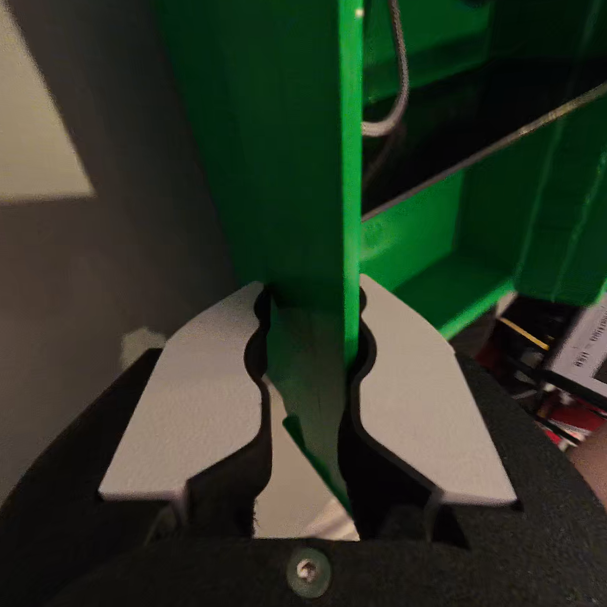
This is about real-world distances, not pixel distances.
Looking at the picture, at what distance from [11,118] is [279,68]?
0.279 ft

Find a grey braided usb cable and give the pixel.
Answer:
(402, 58)

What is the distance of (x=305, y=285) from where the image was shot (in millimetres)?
106

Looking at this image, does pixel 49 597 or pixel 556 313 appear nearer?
pixel 49 597

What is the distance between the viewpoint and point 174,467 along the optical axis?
66 millimetres

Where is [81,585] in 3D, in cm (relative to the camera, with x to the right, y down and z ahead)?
(-2.8, 3.6, 4.8)

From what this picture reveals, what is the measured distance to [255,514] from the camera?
311 millimetres

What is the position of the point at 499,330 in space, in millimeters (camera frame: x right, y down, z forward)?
(1116, 157, 2096)

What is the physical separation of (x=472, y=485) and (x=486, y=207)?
0.761ft

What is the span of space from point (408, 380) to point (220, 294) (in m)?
0.122

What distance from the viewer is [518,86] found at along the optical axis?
0.163 meters

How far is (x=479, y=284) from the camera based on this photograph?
0.255 metres

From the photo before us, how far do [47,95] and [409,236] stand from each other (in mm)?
193

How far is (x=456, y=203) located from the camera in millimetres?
258

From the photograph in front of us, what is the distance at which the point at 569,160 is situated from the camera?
8.08 inches

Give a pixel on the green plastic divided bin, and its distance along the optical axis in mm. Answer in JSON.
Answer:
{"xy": [252, 78], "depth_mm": 86}

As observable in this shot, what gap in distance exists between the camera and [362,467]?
7.0cm

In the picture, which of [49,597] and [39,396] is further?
[39,396]

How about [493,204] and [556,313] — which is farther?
[556,313]
